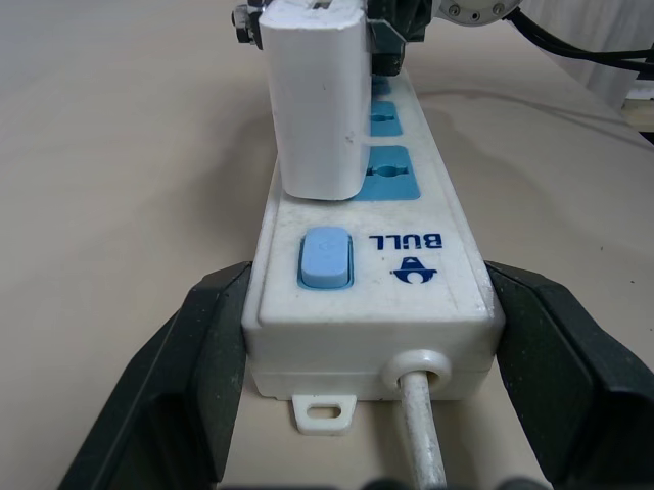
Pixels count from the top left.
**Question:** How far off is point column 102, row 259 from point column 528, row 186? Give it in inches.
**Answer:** 7.1

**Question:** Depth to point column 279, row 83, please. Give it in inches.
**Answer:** 3.6

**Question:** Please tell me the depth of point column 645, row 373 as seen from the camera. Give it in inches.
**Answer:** 2.4

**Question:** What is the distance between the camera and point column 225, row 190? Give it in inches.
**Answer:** 7.0

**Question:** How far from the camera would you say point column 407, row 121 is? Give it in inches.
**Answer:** 6.2

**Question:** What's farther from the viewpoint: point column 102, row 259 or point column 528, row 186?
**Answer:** point column 528, row 186

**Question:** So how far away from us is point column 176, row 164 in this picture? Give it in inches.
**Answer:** 7.6

